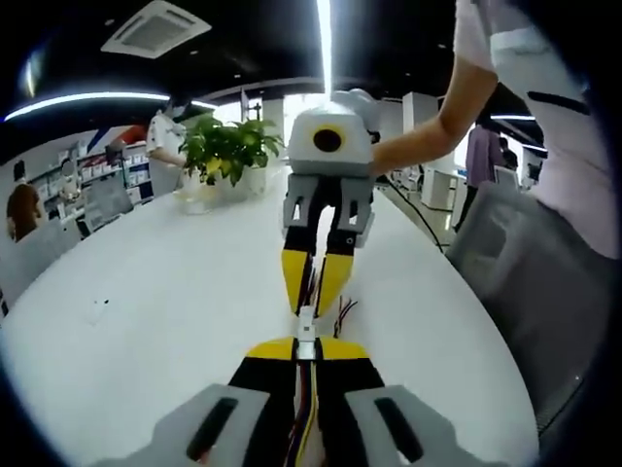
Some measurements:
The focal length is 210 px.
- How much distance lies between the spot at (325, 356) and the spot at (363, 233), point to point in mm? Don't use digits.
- One hundred seven millimetres.
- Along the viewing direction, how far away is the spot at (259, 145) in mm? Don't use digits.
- Six hundred thirty-three millimetres.
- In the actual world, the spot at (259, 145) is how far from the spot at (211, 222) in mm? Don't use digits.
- Three hundred fourteen millimetres.
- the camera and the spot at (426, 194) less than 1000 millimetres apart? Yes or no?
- No.
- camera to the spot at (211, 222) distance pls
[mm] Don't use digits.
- Five hundred twenty-one millimetres.
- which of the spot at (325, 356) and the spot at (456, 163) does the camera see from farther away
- The spot at (456, 163).
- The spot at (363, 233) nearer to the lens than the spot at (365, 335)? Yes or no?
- Yes.
